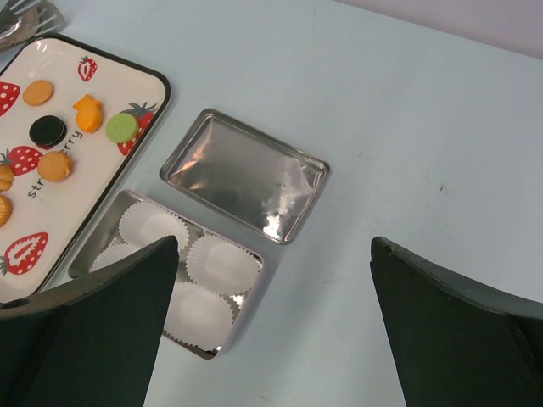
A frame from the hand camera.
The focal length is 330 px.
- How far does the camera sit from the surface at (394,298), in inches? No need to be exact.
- Roughly 5in.
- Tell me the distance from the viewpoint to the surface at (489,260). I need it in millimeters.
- Roughly 368mm.
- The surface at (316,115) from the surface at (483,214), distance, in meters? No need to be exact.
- Roughly 0.24m.
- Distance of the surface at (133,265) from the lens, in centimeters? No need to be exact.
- Roughly 11cm.
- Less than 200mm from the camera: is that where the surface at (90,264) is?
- No.
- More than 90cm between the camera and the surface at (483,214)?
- No.
